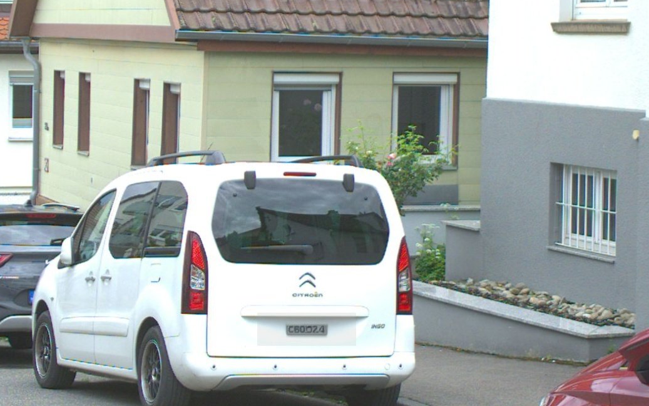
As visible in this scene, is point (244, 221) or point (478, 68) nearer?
point (244, 221)

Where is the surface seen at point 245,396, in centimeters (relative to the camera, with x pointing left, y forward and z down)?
(53, 1427, 128)

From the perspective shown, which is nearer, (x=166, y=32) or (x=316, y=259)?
(x=316, y=259)

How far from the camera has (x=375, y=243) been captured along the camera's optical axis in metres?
14.4

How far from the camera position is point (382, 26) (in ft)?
83.0

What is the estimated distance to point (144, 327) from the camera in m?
15.1

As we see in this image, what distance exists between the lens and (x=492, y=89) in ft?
85.0

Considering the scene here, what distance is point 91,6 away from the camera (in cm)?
3112

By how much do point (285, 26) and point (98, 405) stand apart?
31.8ft

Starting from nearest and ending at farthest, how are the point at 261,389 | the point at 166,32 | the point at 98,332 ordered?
the point at 261,389
the point at 98,332
the point at 166,32

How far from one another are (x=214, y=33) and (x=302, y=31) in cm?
107

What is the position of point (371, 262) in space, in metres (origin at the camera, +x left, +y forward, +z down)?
(-0.31, 14.36, 0.40)

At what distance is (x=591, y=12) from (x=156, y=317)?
7536 mm

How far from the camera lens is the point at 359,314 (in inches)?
569

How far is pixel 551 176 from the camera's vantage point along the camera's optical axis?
837 inches

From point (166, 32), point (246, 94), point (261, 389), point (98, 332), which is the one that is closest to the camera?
point (261, 389)

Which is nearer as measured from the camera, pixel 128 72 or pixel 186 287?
pixel 186 287

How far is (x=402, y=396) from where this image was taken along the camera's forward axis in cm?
1486

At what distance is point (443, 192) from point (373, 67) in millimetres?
3811

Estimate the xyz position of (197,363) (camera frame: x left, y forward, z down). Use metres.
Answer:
(0.84, 14.12, 1.05)

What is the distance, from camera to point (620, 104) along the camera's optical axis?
786 inches

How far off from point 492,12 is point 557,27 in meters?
4.84

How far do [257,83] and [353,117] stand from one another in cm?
131
